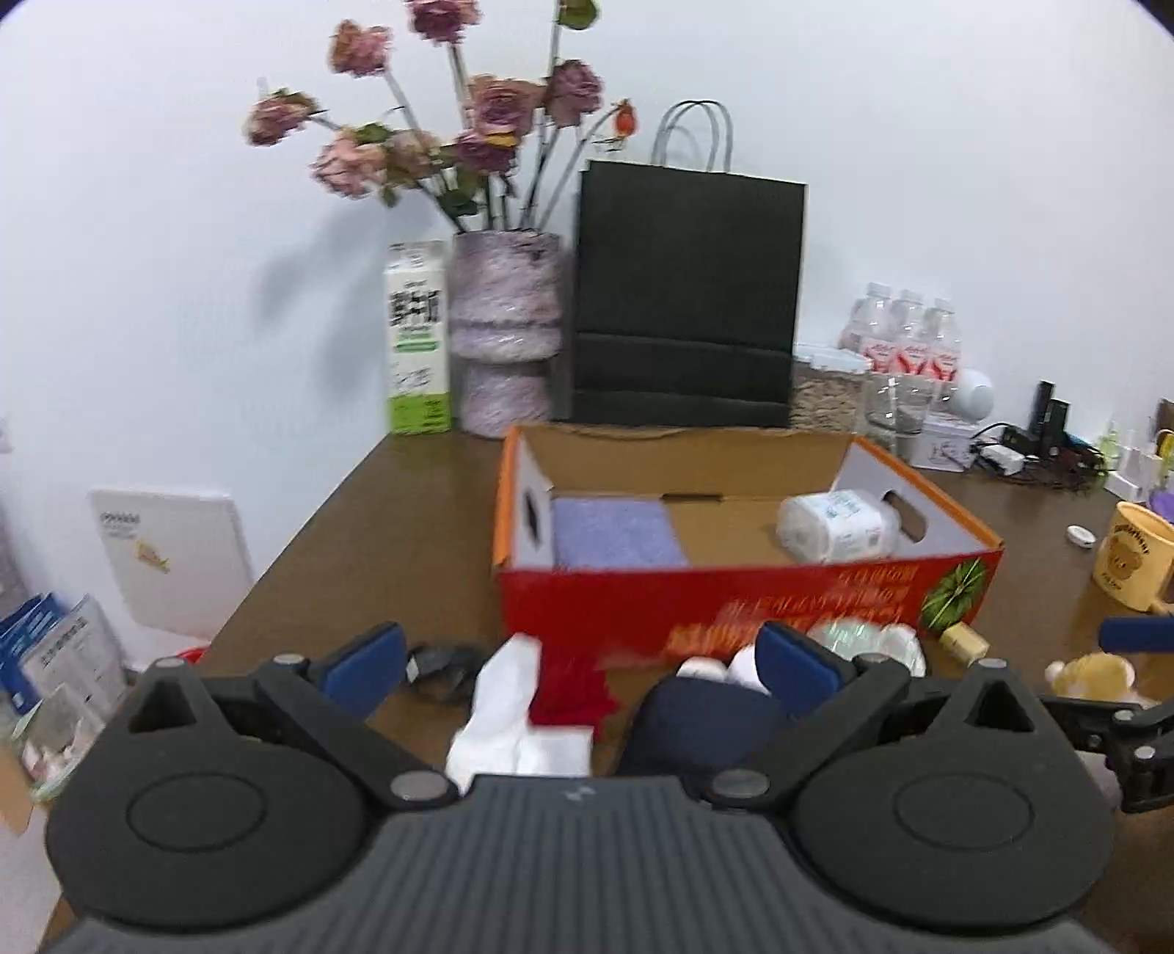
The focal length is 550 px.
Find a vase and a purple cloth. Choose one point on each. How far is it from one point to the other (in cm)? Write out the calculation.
Vase: pixel (503, 276), depth ≈ 55.8 cm
Purple cloth: pixel (596, 531), depth ≈ 43.0 cm
Offset in the image plane ≈ 28.1 cm
Depth offset = 55.8 - 43.0 = 12.8 cm
Distance = sqrt(offset in the image plane^2 + depth offset^2) = sqrt(28.1^2 + 12.8^2) = 30.9 cm
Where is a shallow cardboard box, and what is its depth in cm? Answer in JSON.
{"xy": [723, 481], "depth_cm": 50.4}
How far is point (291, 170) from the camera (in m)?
0.606
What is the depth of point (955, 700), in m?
0.072
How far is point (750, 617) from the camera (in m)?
0.284
